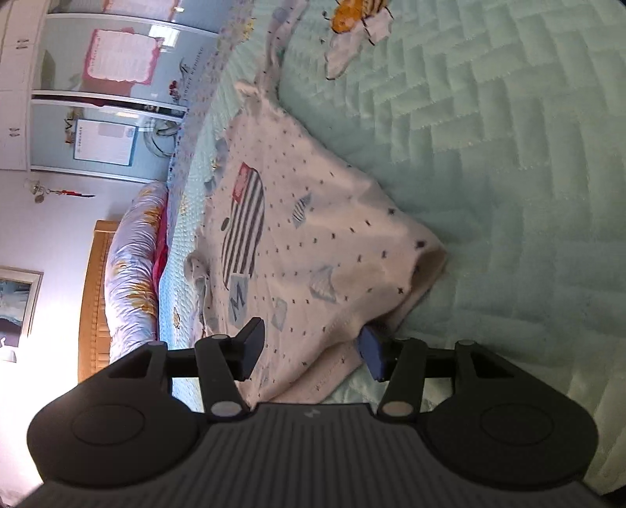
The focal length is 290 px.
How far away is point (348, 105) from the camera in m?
0.199

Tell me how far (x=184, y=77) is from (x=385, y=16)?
2.354m

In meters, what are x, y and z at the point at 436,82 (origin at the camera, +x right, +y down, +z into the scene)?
(0.067, -0.097, 0.131)

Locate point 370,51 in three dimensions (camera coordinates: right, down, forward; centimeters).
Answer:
(4.2, -15.5, 17.8)

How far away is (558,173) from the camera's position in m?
0.081

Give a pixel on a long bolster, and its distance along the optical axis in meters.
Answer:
(133, 253), 1.229 meters

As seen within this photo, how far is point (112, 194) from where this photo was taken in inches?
81.02

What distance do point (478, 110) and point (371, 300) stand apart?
10.8 cm

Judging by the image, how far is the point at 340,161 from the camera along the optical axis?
19.5 cm

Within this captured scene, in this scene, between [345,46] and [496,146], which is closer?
[496,146]

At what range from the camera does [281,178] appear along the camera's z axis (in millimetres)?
274

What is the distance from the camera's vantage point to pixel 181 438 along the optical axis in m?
0.045

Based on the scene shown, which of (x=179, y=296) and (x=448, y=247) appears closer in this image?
(x=448, y=247)

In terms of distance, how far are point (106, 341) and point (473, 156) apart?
5.698 feet

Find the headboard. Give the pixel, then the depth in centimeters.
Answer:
(94, 297), 136.2 centimeters

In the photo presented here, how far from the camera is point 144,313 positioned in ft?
3.601

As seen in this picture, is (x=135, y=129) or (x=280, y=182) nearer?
(x=280, y=182)

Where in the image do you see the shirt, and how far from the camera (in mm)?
(297, 250), 233 mm

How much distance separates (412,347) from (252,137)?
1.149 feet

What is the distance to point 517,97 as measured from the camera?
0.304ft
